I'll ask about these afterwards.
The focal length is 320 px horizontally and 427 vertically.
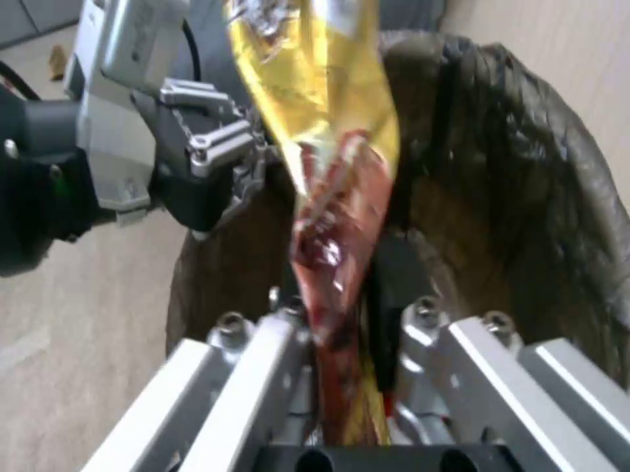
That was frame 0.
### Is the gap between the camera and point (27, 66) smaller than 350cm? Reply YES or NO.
YES.

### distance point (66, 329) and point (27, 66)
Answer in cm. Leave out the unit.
128.7

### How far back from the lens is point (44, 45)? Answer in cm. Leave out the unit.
150.2

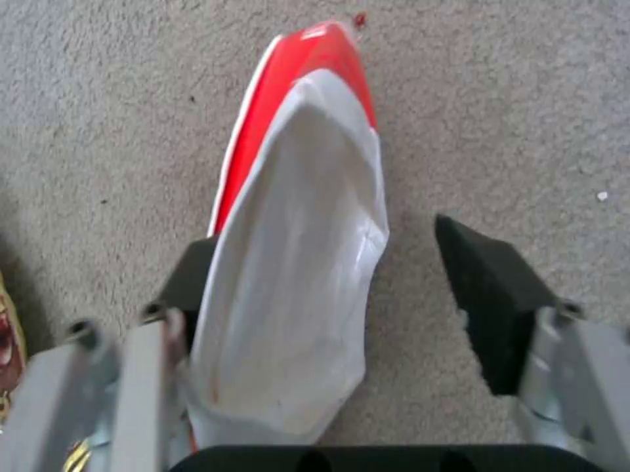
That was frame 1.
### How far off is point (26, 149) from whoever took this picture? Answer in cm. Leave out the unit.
20.5

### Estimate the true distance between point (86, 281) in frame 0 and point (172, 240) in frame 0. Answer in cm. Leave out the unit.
19.4

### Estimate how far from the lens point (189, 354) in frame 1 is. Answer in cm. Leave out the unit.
8.4

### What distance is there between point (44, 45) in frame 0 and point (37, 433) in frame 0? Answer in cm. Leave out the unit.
154.5

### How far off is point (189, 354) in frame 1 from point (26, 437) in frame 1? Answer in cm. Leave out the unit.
3.3

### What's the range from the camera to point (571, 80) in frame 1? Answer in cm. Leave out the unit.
14.6

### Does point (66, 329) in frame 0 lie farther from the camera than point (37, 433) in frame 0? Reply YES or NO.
YES.

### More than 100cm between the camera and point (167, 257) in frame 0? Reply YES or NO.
NO.

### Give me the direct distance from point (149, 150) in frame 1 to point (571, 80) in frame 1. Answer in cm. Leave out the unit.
22.0

